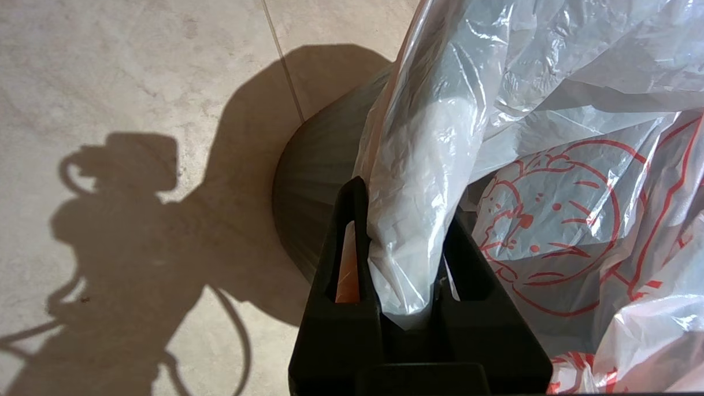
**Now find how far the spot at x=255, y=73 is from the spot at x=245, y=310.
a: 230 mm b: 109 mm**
a

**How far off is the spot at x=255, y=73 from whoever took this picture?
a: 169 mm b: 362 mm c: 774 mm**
b

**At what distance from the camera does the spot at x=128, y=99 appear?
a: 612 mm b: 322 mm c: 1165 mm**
b

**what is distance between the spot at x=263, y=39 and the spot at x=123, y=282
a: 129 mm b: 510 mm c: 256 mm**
c

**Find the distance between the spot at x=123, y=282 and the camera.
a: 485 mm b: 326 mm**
b

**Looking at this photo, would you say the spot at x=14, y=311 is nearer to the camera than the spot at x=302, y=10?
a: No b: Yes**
b

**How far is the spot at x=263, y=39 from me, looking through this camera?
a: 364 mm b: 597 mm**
a

